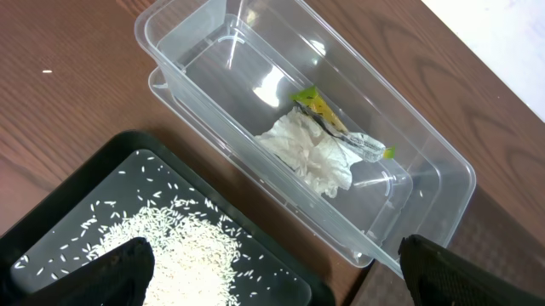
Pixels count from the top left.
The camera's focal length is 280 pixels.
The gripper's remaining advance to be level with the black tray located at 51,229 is 12.5 cm.
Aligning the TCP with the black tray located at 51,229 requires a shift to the left.
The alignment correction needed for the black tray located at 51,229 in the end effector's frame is 20.6 cm to the left and 10.3 cm down.
